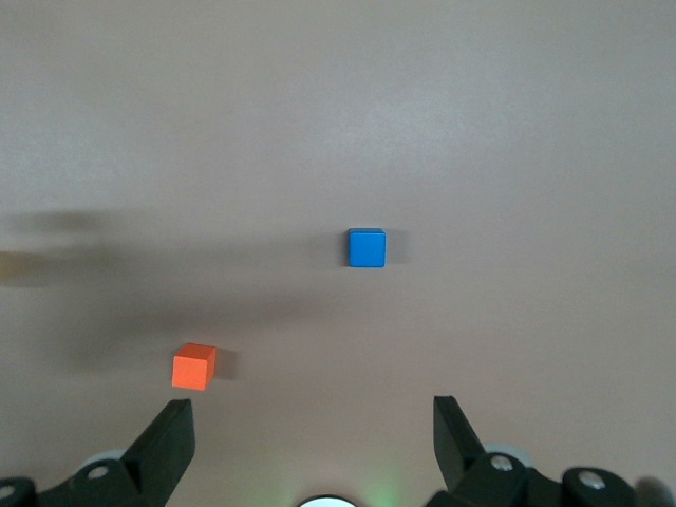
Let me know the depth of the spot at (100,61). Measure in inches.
Roughly 22.2 in from the viewpoint.
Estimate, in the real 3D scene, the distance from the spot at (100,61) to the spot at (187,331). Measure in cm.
About 40.8 cm.
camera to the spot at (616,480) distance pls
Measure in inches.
It's roughly 3.8 in from the lens.
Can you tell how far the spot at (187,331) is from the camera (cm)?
Close to 64.0 cm.
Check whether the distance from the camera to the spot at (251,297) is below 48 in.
Yes
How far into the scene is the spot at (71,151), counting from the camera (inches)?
Roughly 23.1 in from the viewpoint.
